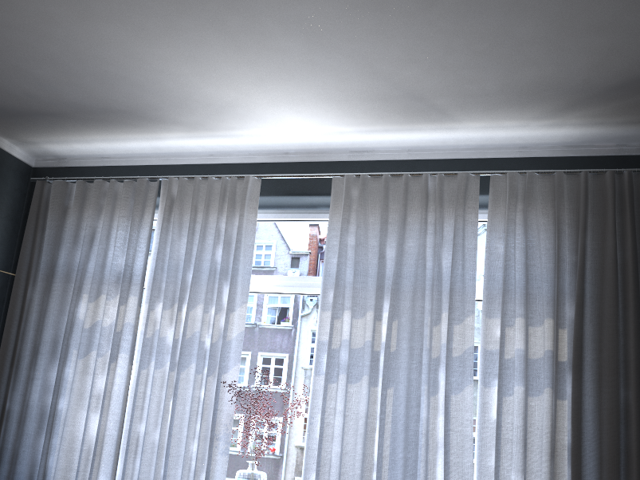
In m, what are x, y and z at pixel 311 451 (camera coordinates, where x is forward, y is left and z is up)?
(3.69, 0.05, -1.12)

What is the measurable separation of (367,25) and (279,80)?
677 millimetres

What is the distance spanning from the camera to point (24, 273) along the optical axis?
14.8 ft

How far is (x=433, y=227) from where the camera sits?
3882 mm

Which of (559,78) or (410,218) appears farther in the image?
(410,218)

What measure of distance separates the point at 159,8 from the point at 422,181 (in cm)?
168

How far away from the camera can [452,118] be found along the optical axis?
3788 millimetres

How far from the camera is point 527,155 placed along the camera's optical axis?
4.03 metres

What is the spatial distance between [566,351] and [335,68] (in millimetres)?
1780

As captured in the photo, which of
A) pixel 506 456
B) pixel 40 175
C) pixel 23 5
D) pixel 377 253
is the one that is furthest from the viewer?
pixel 40 175

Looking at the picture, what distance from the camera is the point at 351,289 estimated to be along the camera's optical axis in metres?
3.91

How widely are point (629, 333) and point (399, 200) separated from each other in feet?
4.50

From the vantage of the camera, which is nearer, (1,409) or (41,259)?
(1,409)

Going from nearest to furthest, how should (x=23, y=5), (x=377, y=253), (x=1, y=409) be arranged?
(x=23, y=5), (x=377, y=253), (x=1, y=409)

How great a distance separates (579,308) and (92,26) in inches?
106

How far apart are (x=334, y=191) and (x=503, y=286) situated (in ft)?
3.63

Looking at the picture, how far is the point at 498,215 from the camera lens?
3.81 m

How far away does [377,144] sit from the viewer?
4.20m

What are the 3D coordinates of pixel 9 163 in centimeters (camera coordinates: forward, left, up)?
(476, 209, 51)

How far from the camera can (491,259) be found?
12.3 ft

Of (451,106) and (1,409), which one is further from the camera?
(1,409)

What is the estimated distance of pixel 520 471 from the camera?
3403 mm

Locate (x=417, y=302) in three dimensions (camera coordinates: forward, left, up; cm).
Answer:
(374, -52, -33)
